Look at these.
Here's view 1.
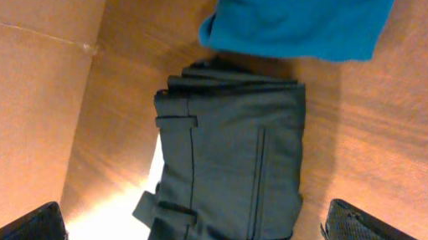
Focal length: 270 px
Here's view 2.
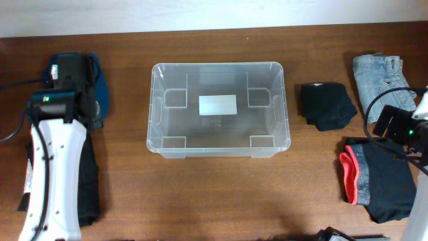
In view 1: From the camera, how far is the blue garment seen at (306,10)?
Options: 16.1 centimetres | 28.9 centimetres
28.9 centimetres
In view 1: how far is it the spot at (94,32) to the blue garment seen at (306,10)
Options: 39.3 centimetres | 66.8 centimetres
39.3 centimetres
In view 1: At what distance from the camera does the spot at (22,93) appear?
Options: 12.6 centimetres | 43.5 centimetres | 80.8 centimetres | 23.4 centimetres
43.5 centimetres
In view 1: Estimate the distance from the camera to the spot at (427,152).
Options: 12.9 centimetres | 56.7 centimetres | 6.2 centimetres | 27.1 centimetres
27.1 centimetres
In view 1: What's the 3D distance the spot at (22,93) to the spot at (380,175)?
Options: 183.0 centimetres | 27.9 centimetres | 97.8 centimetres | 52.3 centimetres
52.3 centimetres
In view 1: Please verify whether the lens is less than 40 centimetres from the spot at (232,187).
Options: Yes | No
Yes
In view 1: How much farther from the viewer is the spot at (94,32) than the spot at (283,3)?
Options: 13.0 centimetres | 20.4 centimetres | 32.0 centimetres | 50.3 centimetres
20.4 centimetres
